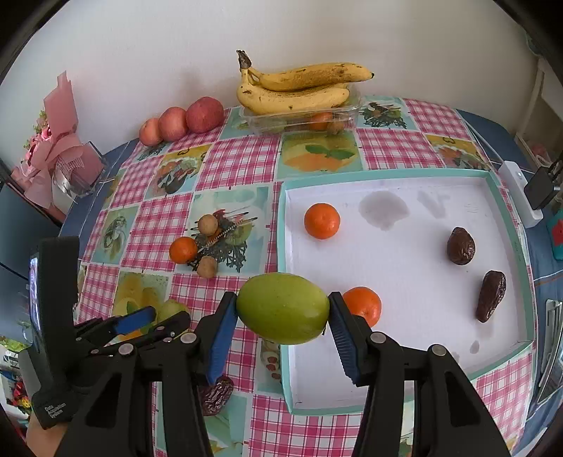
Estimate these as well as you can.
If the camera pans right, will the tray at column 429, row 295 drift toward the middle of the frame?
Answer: Yes
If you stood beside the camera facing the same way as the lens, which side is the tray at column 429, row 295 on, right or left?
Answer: Right
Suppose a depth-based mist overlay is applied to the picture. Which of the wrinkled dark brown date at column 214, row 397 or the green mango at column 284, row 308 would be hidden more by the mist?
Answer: The wrinkled dark brown date
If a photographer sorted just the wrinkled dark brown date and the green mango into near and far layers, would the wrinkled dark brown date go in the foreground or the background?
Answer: The background
